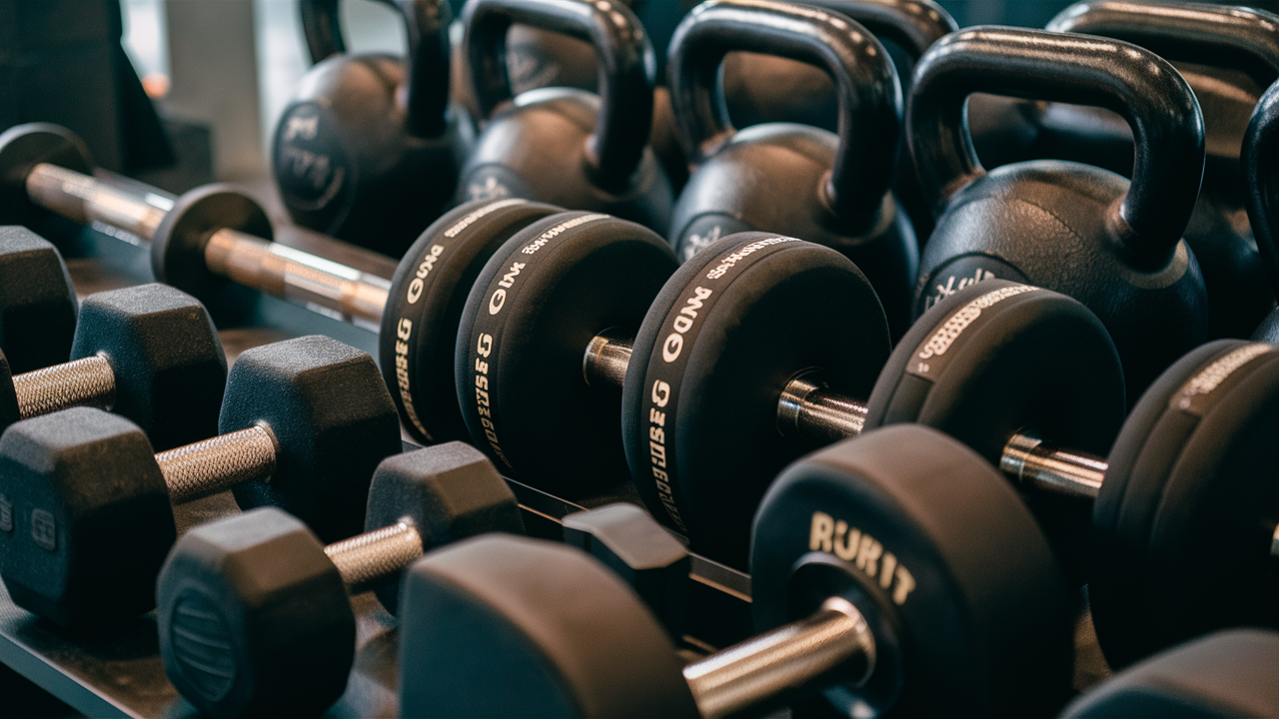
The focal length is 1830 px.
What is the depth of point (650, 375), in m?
1.08
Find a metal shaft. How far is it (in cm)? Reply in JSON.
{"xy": [219, 250], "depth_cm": 154.4}
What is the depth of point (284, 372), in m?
1.10
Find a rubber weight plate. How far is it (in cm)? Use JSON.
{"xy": [738, 376], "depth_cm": 107.0}
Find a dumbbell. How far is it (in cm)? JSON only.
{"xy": [813, 605], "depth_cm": 93.8}
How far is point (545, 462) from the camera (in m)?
1.19
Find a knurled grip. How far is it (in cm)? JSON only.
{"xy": [218, 463], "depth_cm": 109.0}
